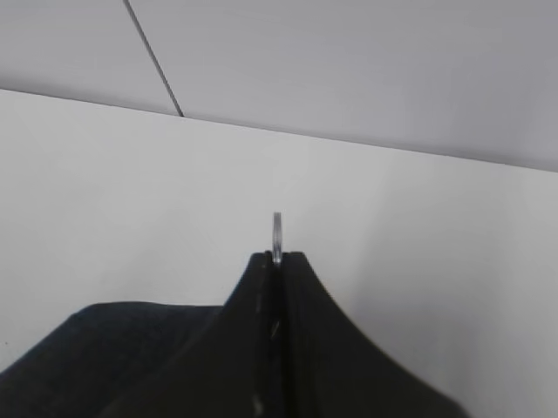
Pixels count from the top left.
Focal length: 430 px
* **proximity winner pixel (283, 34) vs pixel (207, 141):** Pixel (283, 34)
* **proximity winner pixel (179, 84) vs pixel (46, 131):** Pixel (179, 84)
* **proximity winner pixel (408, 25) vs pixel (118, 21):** Pixel (408, 25)
